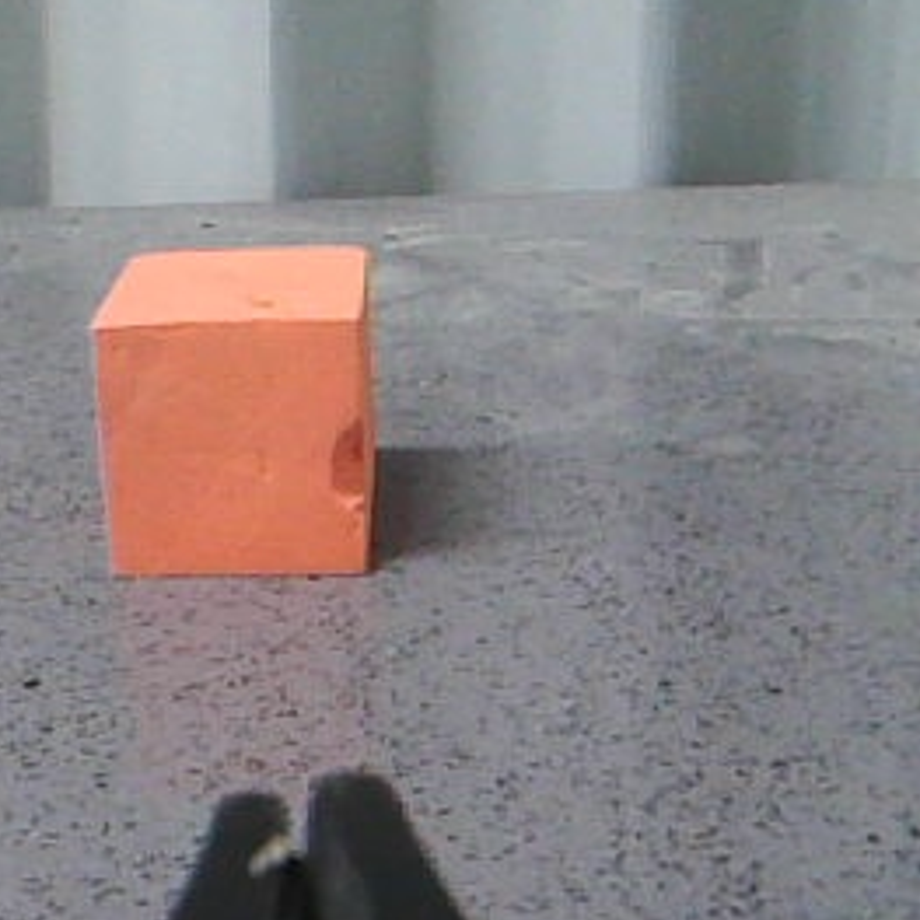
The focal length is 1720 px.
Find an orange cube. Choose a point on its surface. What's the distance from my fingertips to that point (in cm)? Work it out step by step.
Where the fingertips would meet: pixel (340, 918), depth ≈ 11.7 cm
Orange cube: pixel (232, 355), depth ≈ 37.6 cm
Forward = object depth - fingertip depth = 37.6 - 11.7 = 25.9 cm
Right of the fingertips ≈ -1.7 cm
Down from the fingertips ≈ -5.2 cm
Straight-line distance = sqrt(forward^2 + right^2 + down^2) = sqrt(25.9^2 + (-1.7)^2 + (-5.2)^2) = 26.5 cm
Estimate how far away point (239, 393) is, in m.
0.38
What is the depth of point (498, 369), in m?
0.52
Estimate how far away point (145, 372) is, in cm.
37.9
